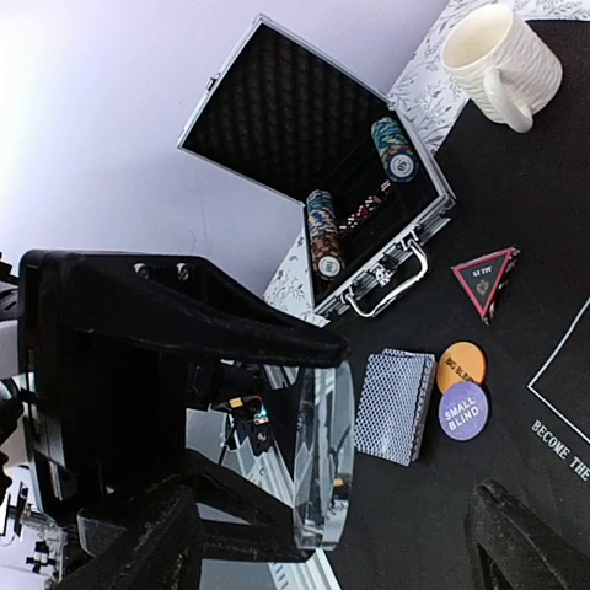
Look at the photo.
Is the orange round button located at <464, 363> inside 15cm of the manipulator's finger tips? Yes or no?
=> no
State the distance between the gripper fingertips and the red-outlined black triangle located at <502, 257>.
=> 28.2cm
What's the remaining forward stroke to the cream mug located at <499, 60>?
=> 29.9cm
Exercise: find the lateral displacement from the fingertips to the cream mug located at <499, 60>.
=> 14.9cm to the right
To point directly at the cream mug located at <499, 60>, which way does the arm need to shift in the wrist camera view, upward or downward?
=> up
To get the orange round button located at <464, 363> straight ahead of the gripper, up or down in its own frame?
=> down
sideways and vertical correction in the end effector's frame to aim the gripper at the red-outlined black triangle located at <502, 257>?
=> 14.3cm to the right; 2.4cm down
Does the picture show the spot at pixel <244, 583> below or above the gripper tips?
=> below
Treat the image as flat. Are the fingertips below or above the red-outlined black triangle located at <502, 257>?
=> below
